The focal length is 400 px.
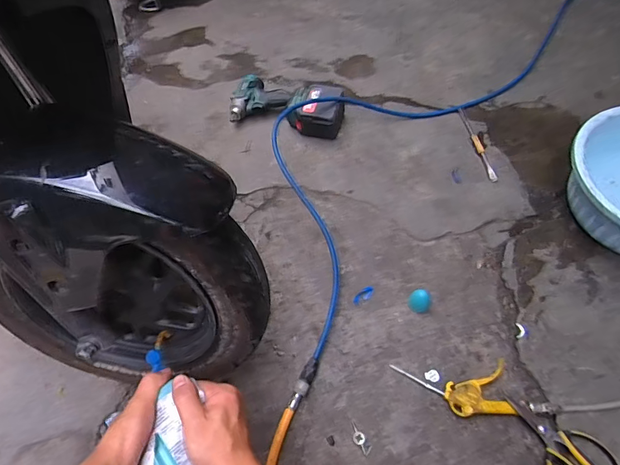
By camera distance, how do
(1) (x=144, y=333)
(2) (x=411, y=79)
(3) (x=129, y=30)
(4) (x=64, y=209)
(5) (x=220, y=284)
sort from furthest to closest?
(3) (x=129, y=30) → (2) (x=411, y=79) → (1) (x=144, y=333) → (5) (x=220, y=284) → (4) (x=64, y=209)

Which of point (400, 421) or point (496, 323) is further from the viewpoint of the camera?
point (496, 323)

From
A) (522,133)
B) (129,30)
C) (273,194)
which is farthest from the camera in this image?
(129,30)

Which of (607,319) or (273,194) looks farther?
(273,194)

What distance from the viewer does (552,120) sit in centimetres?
105.7

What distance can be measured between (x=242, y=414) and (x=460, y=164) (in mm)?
795

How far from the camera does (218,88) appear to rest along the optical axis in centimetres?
114.4

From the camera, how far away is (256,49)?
132.9 cm

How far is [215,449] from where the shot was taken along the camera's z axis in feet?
1.390

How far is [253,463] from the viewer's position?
43.1 cm

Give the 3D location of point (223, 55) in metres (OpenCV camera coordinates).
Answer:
(-0.274, -0.560, 1.273)

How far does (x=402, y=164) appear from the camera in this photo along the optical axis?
0.975 m

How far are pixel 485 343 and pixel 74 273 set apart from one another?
2.171 ft

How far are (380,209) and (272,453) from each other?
21.48 inches

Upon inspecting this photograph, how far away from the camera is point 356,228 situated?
0.871 metres

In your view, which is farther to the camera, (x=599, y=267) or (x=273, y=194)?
(x=273, y=194)

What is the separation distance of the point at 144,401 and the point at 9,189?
25.7cm

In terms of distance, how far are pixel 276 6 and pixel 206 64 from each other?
16.22 inches

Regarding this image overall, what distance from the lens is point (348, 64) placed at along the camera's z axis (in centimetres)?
123.1

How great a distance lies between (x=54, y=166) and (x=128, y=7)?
1.418 metres

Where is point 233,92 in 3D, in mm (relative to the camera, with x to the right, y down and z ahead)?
(-214, -392, 1123)

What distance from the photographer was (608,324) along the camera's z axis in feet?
2.324

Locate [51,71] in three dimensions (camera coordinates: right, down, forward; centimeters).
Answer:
(-31.9, -20.0, 50.0)
